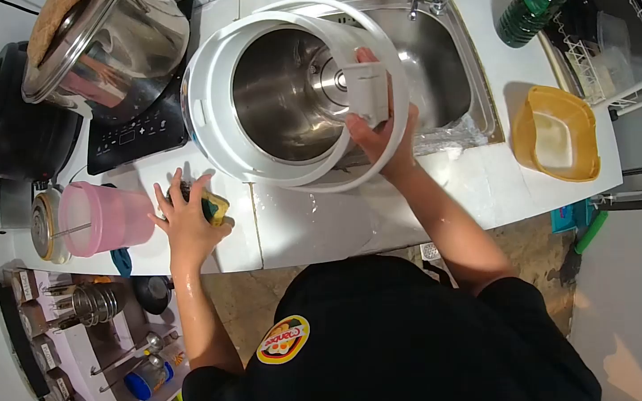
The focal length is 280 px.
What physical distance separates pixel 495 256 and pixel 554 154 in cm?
29.9

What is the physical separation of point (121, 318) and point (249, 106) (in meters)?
1.163

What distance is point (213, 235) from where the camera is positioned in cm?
38.0

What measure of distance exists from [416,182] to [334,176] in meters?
0.167

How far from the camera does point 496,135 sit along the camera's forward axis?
40.5cm

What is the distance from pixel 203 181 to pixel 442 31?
0.555 meters

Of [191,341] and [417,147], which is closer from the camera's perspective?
[191,341]

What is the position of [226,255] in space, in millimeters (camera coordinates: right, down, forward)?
(-162, 96, 445)

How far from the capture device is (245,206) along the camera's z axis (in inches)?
17.57

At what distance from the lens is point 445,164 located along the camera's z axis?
0.417 m

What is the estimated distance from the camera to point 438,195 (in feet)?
0.980

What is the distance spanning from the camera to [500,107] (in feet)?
1.330

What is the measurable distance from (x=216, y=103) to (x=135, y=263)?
1.258 feet

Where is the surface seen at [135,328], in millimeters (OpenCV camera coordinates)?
(-999, 713, 1114)

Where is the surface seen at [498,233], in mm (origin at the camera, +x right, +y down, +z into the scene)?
(926, 189, 1212)

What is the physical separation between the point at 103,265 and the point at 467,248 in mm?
1089

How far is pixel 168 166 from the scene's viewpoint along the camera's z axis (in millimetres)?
464

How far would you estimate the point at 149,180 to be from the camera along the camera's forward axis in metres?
0.466

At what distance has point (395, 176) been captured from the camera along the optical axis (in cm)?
30.3
